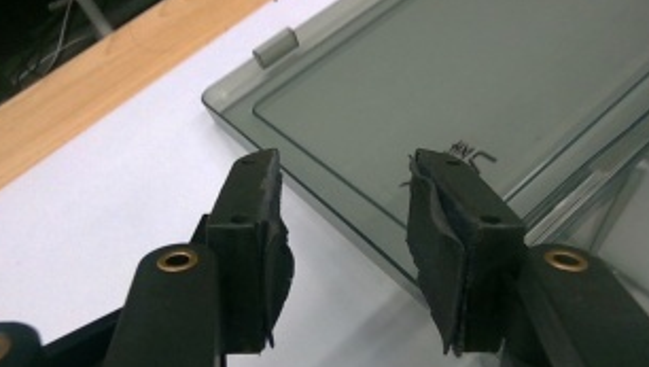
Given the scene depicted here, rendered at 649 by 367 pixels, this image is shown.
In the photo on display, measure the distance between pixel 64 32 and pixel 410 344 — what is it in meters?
1.778

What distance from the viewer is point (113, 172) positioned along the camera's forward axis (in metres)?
0.193

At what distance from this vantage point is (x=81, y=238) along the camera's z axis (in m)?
0.176

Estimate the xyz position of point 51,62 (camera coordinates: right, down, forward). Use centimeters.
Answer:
(-88.7, -39.3, 149.6)

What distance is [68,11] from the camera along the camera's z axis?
1590 mm

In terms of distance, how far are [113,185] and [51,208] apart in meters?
0.028

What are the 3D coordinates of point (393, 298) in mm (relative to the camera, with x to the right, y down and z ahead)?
(21, 35, 138)

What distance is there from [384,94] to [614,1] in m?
0.093

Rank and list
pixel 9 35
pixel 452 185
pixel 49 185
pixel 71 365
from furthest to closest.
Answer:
1. pixel 9 35
2. pixel 49 185
3. pixel 452 185
4. pixel 71 365

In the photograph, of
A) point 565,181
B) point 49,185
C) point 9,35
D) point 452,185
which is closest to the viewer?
point 452,185

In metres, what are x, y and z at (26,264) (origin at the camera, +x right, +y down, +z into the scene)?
(-0.116, 0.031, 0.174)

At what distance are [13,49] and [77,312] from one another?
69.15 inches

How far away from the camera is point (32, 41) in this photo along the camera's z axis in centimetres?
157.3

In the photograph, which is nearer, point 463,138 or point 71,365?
point 71,365

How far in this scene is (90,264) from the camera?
0.168 metres

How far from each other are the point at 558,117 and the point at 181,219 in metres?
0.133

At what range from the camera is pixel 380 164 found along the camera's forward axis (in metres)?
0.153

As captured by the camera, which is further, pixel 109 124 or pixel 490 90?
pixel 109 124

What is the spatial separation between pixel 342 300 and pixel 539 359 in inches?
3.02

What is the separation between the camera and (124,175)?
19.2cm

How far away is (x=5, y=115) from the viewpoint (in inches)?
10.51

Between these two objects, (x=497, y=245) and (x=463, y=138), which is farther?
(x=463, y=138)

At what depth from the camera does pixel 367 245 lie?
0.137 meters
